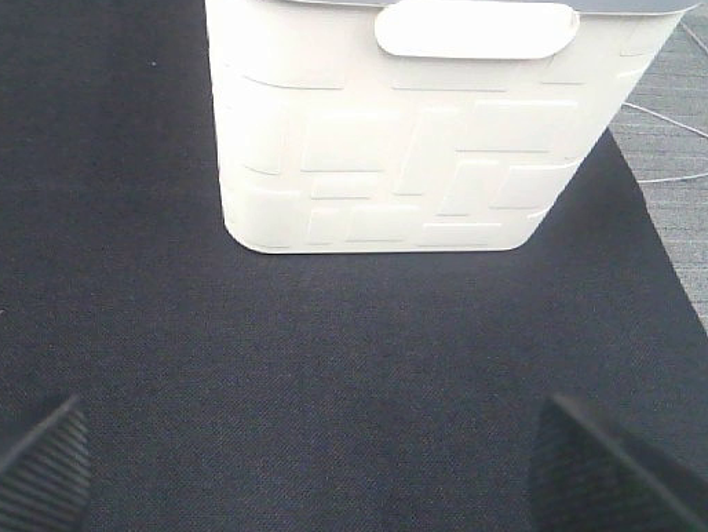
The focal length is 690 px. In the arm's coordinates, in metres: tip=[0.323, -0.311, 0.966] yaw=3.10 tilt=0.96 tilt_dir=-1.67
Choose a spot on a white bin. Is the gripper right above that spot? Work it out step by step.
White bin: pixel (423, 110)
Going straight down, the gripper lands: below the picture
Gap right in the picture ≈ 0.070 m
Gap up in the picture ≈ 0.215 m
Picture right, in the arm's axes = (cos(yaw), sin(yaw)) = (cos(3.10), sin(3.10)) = (-0.999, 0.042)
Picture up, in the arm's axes = (-sin(yaw), cos(yaw)) = (-0.042, -0.999)
Move = gap right × picture right + gap up × picture up = 0.070 × (-0.999, 0.042) + 0.215 × (-0.042, -0.999) = (-0.079, -0.212) m
Target = tip + move = (0.323, -0.311) + (-0.079, -0.212) = (0.244, -0.523) m
Distance to move = √((-0.079)² + (-0.212)²) = 0.226 m
Lined up (within 0.02 m)? 0.226 ≥ 0.02, so no
